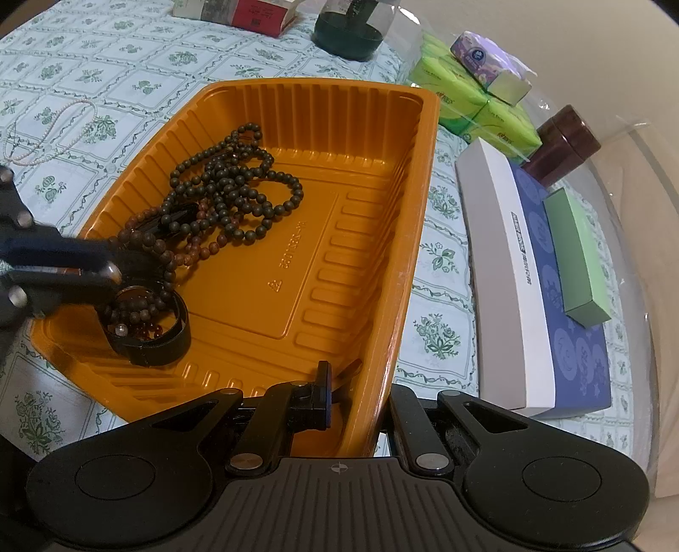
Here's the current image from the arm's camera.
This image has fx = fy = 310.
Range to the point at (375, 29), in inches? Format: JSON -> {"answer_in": 15.6}
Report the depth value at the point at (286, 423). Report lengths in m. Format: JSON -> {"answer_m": 0.080}
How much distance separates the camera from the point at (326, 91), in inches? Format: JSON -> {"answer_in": 8.4}
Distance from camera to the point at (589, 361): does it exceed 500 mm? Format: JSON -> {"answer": false}
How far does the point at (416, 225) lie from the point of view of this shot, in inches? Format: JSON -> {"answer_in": 5.1}
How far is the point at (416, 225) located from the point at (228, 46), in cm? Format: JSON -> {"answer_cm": 43.5}
